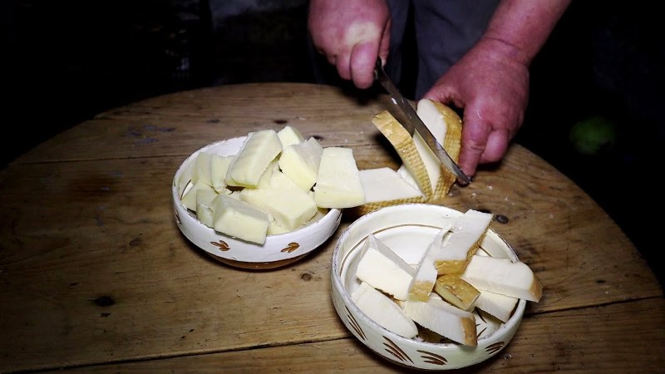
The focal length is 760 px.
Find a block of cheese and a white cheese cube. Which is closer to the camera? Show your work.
Block of cheese: at (445, 137), depth ≈ 89.3 cm
White cheese cube: at (384, 268), depth ≈ 68.7 cm
Depths: 68.7 < 89.3
Closer: white cheese cube
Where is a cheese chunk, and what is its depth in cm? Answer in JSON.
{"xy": [503, 278], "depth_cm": 68.0}
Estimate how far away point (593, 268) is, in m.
0.792
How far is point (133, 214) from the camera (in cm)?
83.4
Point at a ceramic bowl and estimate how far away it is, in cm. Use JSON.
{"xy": [241, 248], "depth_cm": 72.0}
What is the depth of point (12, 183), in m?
0.864
